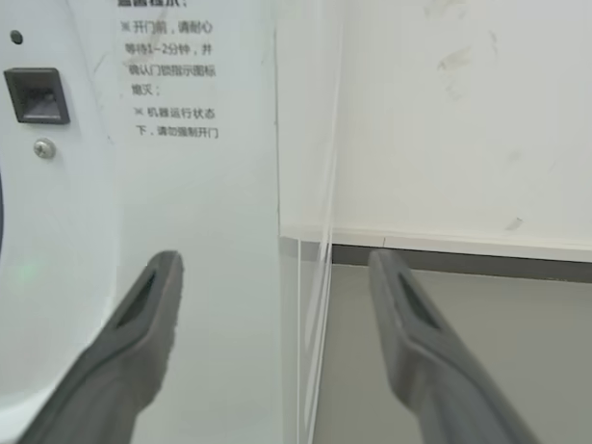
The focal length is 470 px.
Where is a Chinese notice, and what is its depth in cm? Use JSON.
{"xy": [166, 32], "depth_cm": 14.7}
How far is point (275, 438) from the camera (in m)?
0.25
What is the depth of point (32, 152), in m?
0.20
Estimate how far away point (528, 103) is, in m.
0.70
